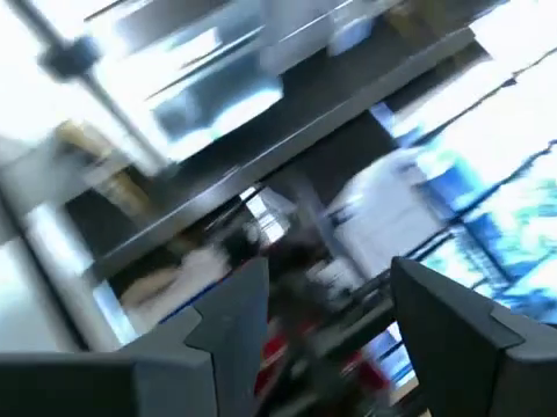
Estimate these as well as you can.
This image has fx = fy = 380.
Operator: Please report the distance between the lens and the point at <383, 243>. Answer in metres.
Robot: approximately 3.710 m
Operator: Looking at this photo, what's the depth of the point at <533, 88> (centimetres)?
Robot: approximately 359.2 cm
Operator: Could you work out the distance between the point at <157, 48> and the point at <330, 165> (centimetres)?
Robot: approximately 200.8 cm
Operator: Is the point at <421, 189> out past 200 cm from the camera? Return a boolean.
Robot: true
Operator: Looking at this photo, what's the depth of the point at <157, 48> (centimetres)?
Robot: approximately 243.4 cm
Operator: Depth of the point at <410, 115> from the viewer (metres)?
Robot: approximately 3.759 m
